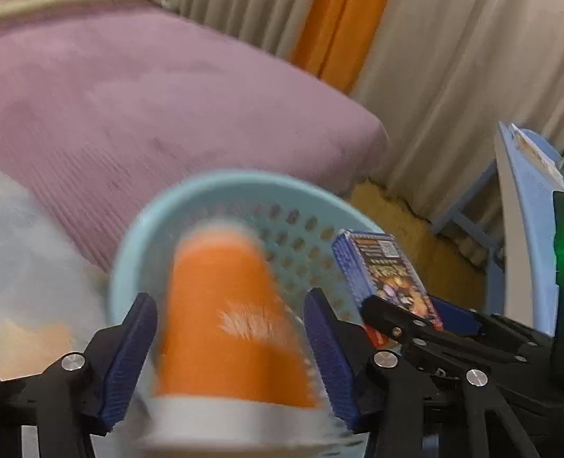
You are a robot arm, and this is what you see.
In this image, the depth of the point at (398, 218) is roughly 1.61 m.
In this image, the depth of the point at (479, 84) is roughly 1.18 m.
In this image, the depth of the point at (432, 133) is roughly 1.40 m.
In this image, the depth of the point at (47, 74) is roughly 0.62 m.
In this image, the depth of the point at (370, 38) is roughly 1.39 m.
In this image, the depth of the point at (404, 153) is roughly 1.57 m.
